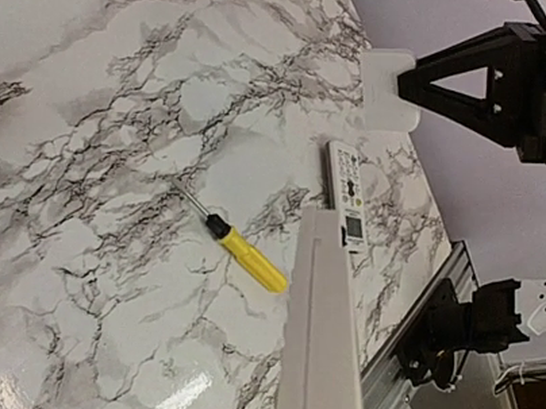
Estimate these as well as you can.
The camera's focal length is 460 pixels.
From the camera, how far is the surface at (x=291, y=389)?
7.8 cm

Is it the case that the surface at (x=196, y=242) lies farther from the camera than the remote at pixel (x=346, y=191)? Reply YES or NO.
NO

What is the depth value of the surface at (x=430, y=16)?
66.0 cm

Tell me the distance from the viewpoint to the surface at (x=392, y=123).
28.8 cm

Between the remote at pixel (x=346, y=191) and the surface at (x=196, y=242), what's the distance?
20.2 cm

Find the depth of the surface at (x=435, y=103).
26.6 cm

